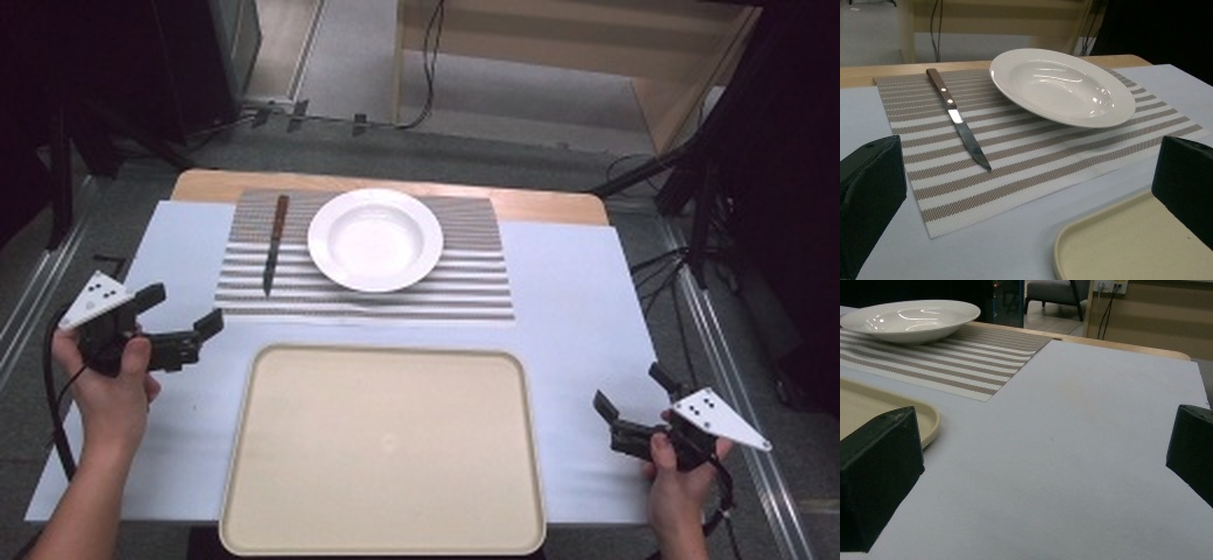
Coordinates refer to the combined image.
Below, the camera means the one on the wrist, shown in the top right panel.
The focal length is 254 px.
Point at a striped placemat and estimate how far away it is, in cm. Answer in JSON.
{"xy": [1029, 158], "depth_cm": 28.5}
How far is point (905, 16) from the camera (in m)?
1.424
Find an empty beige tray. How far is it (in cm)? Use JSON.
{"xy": [1133, 245], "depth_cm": 22.1}
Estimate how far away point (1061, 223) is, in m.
0.229
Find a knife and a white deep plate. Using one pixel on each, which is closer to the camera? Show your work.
Knife: at (959, 119), depth ≈ 31.0 cm
White deep plate: at (1060, 85), depth ≈ 41.5 cm
Compare the depths: 31.0 < 41.5
Closer to the camera: knife
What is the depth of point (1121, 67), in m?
0.613
